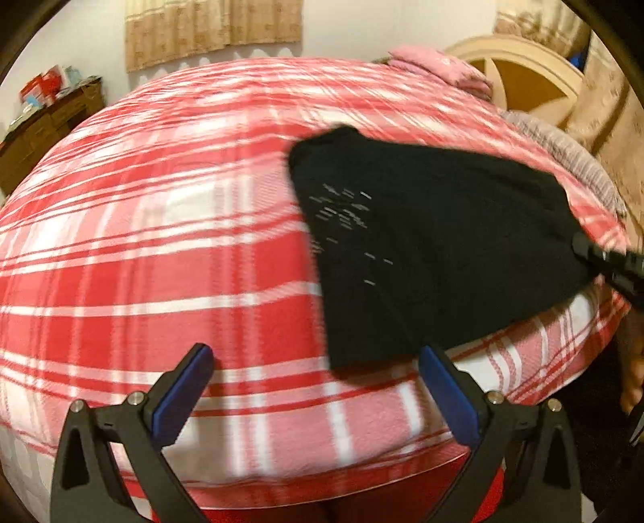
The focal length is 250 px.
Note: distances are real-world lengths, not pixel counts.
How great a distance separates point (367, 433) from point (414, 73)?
60.17 inches

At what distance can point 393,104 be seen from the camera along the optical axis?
0.354m

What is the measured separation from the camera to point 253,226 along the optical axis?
0.156 meters

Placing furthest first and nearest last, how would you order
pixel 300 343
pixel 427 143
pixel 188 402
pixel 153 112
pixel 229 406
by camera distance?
pixel 153 112, pixel 427 143, pixel 300 343, pixel 229 406, pixel 188 402

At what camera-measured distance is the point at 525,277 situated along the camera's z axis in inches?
5.02

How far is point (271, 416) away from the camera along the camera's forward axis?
0.102 m

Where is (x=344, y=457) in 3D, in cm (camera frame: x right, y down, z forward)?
(1.4, 8.7, 9.3)

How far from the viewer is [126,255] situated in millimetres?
136

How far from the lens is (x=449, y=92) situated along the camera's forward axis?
65.0 cm

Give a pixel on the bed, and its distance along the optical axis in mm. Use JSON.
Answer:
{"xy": [141, 250], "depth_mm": 140}

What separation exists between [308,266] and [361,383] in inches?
2.80

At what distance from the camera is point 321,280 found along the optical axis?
12.9cm

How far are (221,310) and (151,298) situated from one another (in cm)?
4.7

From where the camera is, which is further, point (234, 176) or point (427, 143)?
point (427, 143)

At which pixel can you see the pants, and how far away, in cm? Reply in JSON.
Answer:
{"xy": [435, 257], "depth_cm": 13.3}

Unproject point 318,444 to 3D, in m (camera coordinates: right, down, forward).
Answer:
(0.002, 0.080, 0.096)

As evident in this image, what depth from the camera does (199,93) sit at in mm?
372

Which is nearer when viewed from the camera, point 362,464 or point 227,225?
point 362,464

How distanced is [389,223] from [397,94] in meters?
0.489
